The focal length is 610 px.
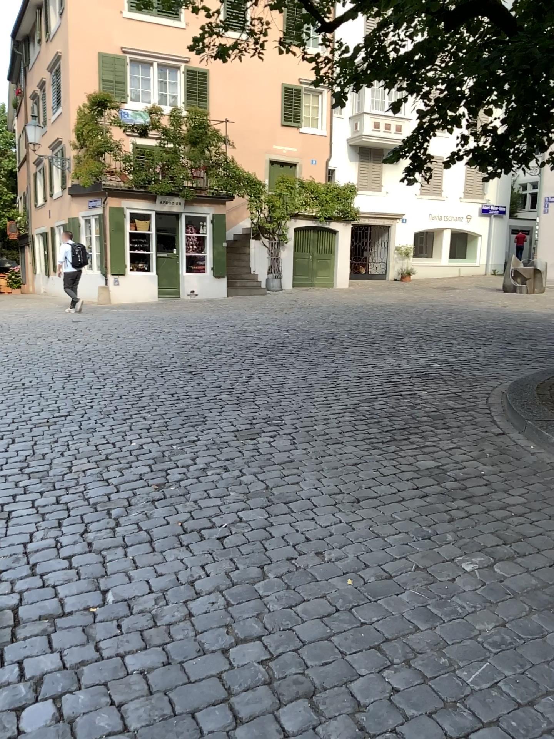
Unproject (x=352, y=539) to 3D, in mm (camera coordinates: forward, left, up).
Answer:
(3053, -368, -859)

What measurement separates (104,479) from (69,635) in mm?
1598

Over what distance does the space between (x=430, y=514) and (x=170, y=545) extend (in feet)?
4.61

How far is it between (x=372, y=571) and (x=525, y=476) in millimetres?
1653

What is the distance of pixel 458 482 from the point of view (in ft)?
12.5

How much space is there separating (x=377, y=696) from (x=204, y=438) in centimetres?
281

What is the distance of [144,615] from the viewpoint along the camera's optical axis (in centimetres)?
245

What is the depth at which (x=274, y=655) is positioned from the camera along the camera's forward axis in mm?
2201

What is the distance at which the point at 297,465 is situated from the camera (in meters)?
4.09

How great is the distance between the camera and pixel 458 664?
215 centimetres

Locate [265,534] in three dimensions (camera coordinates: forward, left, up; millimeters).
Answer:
(3115, 65, -847)

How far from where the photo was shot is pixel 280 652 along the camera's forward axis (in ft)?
7.26

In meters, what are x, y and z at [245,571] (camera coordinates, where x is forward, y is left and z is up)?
(2.76, 0.15, -0.92)

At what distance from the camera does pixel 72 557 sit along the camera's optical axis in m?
2.91

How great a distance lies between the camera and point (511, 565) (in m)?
2.79

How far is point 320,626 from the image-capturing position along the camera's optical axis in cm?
236
